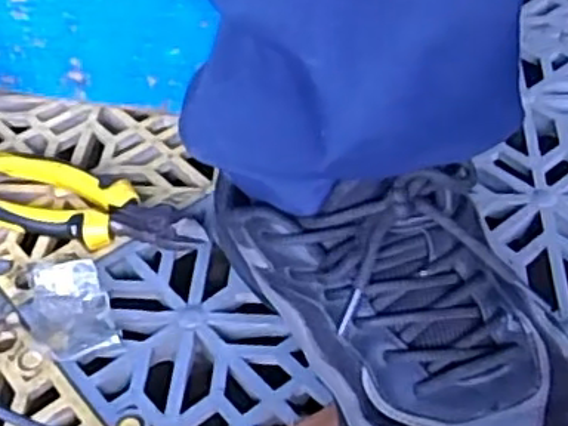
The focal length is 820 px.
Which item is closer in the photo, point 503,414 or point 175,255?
point 503,414

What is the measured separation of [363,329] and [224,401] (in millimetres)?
101

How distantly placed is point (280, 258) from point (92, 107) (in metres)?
0.28

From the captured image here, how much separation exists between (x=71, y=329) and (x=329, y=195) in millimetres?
170

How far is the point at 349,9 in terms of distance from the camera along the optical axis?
201 mm

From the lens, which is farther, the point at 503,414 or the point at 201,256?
the point at 201,256

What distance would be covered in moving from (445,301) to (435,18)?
0.15 m

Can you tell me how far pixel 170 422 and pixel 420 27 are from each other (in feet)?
0.81

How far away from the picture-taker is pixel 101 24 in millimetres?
503

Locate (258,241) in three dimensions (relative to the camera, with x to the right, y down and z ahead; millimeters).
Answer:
(-10, 12, 331)

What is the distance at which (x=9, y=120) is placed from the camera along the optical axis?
0.55 m

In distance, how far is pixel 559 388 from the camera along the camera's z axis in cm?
31.8

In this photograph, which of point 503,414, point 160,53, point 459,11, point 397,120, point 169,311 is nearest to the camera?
point 459,11

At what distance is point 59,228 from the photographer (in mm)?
456

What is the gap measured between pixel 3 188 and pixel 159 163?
0.313 feet

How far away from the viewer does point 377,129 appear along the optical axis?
23.7 cm

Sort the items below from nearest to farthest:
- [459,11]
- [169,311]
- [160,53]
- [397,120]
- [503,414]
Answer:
1. [459,11]
2. [397,120]
3. [503,414]
4. [169,311]
5. [160,53]

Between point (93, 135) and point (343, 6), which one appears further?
point (93, 135)

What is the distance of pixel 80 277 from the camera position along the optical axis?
41.8cm

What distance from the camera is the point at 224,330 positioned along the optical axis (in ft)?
1.36

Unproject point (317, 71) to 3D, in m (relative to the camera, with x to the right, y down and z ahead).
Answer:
(0.009, -0.038, 0.221)

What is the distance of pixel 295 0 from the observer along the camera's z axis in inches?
8.57

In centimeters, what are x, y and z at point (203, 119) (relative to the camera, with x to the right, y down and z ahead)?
(-3.1, -3.6, 31.1)
